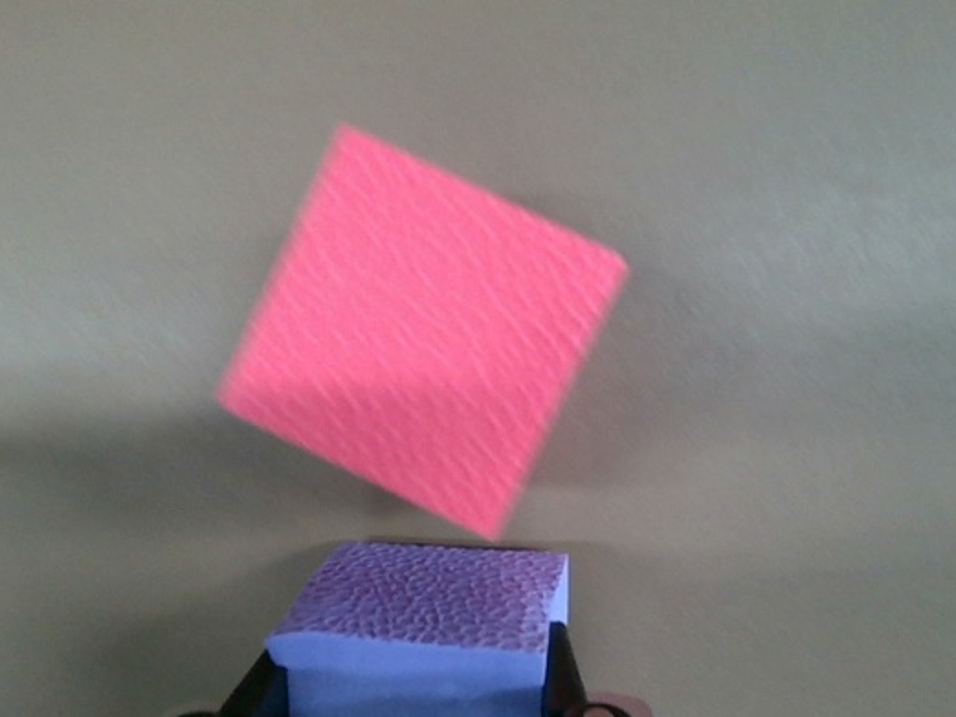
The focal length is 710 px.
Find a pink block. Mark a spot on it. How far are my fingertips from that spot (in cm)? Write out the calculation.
Where the fingertips would meet: at (420, 657), depth: about 16.4 cm
Pink block: at (428, 318), depth: about 13.6 cm
Forward = object depth - fingertip depth = 13.6 - 16.4 = -2.8 cm
Right of the fingertips: about 0.4 cm
Down from the fingertips: about -7.5 cm
Straight-line distance = sqrt(forward^2 + right^2 + down^2) = sqrt((-2.8)^2 + 0.4^2 + (-7.5)^2) = 8.0 cm
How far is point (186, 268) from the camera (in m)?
0.20
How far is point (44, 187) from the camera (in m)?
0.20
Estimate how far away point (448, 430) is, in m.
0.14
